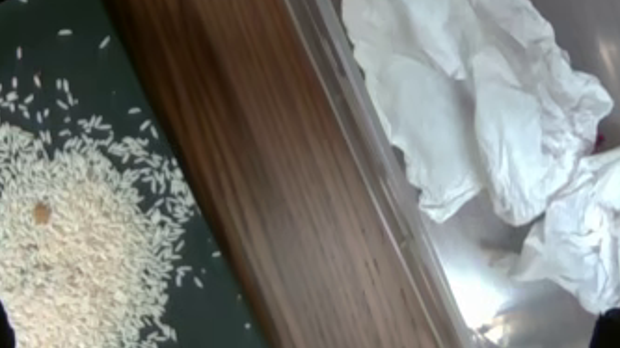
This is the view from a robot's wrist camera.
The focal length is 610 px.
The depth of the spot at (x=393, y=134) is 292 mm.
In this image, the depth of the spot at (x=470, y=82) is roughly 259 mm.
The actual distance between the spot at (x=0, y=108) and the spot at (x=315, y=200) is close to 173 mm.
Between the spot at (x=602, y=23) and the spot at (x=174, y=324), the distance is 281 mm.
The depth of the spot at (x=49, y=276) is 324 mm.
